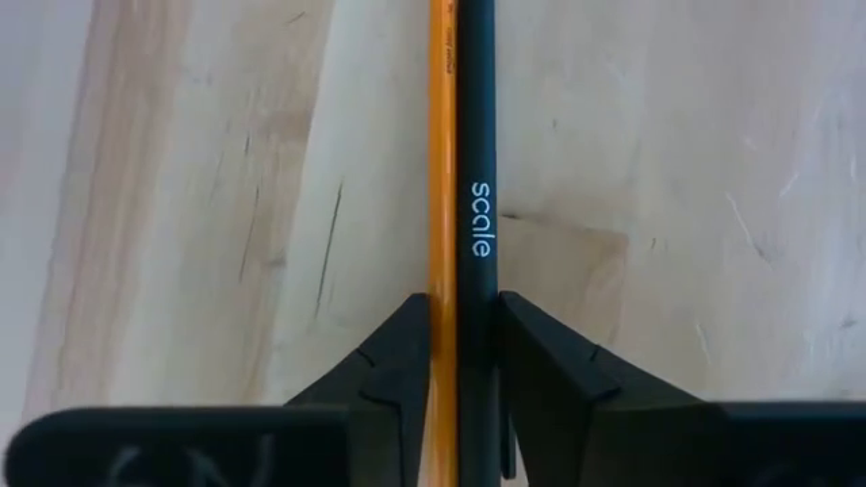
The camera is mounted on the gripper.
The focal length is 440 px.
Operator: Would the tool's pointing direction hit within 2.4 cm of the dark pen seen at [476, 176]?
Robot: No
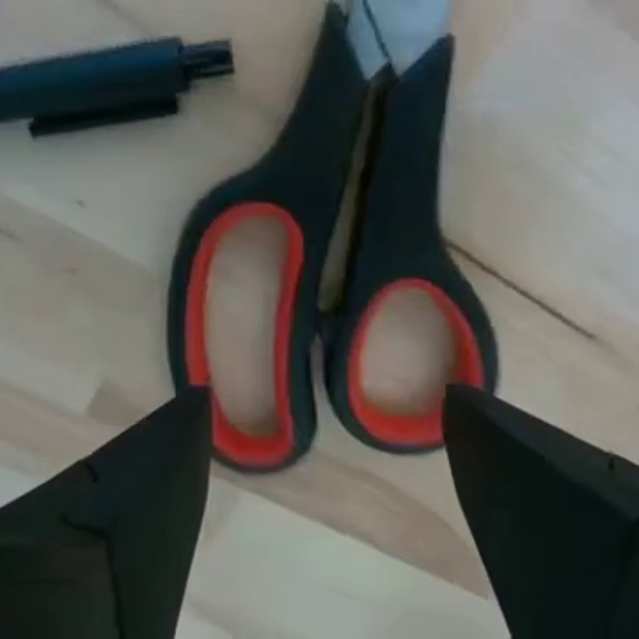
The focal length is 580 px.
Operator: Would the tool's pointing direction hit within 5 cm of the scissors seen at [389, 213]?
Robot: Yes
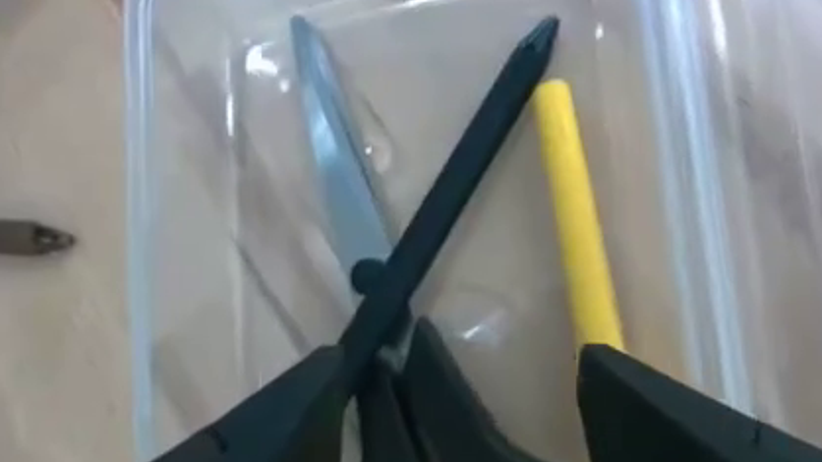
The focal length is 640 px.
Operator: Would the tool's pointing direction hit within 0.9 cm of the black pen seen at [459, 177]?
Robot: No
